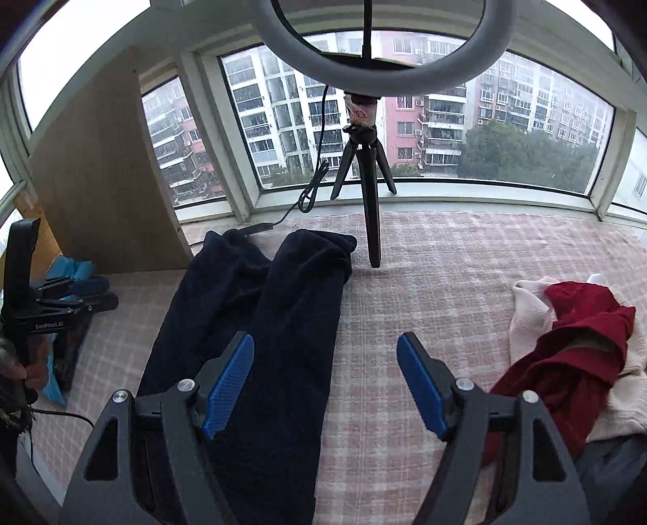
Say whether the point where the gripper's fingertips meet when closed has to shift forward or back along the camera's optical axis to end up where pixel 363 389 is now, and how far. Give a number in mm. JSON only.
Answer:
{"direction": "forward", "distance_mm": 128}

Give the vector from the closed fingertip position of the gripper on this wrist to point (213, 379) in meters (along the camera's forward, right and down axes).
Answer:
(-0.053, -0.040, 0.001)

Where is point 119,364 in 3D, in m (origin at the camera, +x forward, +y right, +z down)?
(0.294, -0.342, 0.154)

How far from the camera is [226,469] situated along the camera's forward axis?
190 mm

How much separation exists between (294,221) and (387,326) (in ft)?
0.858

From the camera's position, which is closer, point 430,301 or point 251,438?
point 251,438

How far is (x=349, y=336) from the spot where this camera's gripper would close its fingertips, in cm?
18.2

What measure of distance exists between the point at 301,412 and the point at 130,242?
440 mm

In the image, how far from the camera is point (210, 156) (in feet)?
1.210

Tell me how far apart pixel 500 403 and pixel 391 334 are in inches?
9.41

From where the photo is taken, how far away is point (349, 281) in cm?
35.6

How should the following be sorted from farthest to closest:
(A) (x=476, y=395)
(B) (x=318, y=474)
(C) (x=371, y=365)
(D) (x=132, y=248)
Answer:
(D) (x=132, y=248), (C) (x=371, y=365), (B) (x=318, y=474), (A) (x=476, y=395)

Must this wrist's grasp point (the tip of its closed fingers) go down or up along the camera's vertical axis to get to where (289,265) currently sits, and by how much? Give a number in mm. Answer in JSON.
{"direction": "up", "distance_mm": 46}

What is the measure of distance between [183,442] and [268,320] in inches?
9.54

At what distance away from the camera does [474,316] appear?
0.296 metres

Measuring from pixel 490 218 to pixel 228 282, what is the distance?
50.0cm

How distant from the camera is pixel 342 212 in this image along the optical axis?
46.4 centimetres

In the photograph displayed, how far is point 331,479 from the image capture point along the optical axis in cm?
19.5

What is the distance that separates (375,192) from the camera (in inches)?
12.17

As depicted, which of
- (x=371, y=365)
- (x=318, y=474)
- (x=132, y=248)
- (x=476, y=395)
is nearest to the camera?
(x=476, y=395)

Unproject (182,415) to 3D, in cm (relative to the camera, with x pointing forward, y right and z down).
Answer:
(5.7, -4.2, 4.3)

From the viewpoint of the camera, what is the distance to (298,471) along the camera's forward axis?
194 millimetres

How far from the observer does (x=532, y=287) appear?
0.299m

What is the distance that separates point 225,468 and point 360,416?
6.34 inches

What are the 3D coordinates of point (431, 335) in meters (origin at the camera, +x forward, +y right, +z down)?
(0.289, 0.137, 0.079)

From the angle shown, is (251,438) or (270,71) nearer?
(251,438)

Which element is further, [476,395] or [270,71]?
[270,71]
